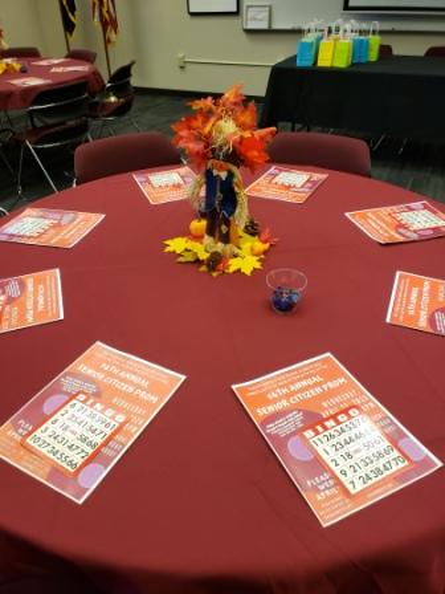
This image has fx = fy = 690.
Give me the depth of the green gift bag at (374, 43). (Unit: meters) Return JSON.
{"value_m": 3.374}
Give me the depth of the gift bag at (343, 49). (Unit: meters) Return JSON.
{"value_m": 3.210}
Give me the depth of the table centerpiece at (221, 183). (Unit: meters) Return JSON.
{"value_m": 1.331}
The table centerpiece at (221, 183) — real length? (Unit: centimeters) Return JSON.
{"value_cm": 35.1}
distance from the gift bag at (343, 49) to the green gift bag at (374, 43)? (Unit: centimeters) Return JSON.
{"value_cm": 26.0}
